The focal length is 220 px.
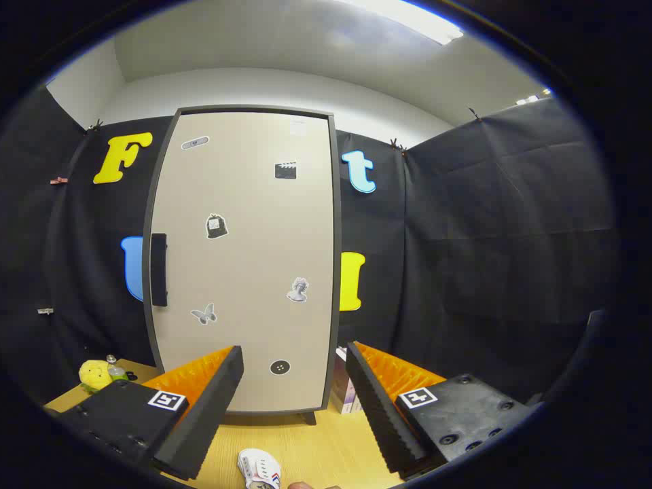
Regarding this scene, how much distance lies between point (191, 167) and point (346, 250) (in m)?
0.80

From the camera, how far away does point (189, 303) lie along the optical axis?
33.2 cm

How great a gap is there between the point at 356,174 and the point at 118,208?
3.639 ft

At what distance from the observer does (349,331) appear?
101.7cm

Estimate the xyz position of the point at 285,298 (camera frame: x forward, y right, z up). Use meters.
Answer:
(0.395, -0.073, -0.114)

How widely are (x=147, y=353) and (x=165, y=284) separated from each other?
667 millimetres

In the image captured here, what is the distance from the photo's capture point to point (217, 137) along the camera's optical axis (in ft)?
1.22

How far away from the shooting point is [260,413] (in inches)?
14.10

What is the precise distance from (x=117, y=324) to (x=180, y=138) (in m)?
0.84

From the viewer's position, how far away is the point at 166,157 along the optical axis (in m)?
0.33

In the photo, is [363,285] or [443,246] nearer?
[443,246]

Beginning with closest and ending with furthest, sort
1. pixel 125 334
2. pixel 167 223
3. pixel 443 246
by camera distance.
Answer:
1. pixel 167 223
2. pixel 125 334
3. pixel 443 246

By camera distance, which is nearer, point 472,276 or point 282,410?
point 282,410

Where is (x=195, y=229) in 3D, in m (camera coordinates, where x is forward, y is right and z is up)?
(0.348, -0.230, 0.034)

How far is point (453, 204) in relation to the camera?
2.849 ft

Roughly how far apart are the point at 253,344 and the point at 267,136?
19.10 inches

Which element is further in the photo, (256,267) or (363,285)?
(363,285)

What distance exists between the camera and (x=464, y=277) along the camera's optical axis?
2.606ft

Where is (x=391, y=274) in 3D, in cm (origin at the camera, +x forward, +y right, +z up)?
(109.9, 33.9, -17.3)

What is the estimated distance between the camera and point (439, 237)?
3.024 ft

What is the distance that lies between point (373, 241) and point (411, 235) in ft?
0.65

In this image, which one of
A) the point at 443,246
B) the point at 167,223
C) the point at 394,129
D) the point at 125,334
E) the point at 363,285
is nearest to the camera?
the point at 167,223

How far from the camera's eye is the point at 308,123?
0.44 metres
